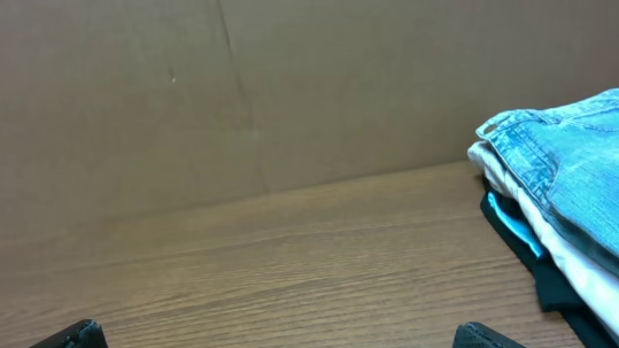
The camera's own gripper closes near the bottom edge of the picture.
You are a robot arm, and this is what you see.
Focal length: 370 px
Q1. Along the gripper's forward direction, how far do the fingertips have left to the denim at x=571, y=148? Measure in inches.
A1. 10.8 inches.

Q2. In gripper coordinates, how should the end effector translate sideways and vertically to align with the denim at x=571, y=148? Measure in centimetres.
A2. Right: 28.0 centimetres, then down: 2.6 centimetres.

